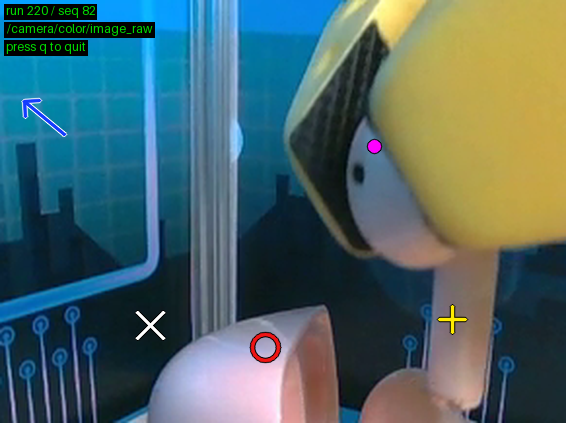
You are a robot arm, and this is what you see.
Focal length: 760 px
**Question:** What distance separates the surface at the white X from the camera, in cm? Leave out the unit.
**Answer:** 87.1

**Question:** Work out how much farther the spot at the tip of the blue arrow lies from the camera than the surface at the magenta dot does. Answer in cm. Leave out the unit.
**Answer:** 64.9

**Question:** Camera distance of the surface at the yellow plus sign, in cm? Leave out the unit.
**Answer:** 8.0

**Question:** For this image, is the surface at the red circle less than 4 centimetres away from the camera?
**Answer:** No.

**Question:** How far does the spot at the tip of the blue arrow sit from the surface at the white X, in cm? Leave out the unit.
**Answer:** 28.2

